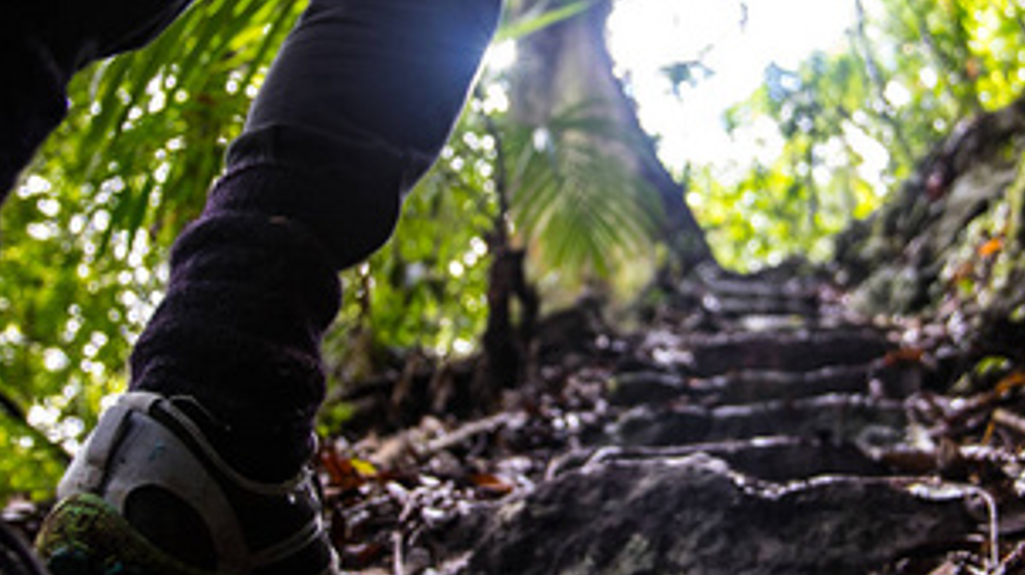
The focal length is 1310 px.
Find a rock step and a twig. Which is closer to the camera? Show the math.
Rock step: pixel (681, 542), depth ≈ 129.8 cm
Twig: pixel (397, 569), depth ≈ 117.3 cm
Depths: 117.3 < 129.8
Closer: twig
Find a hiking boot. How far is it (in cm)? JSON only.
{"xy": [194, 539], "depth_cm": 84.8}
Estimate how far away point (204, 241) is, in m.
0.928
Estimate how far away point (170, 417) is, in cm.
85.0
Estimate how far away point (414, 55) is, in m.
1.086
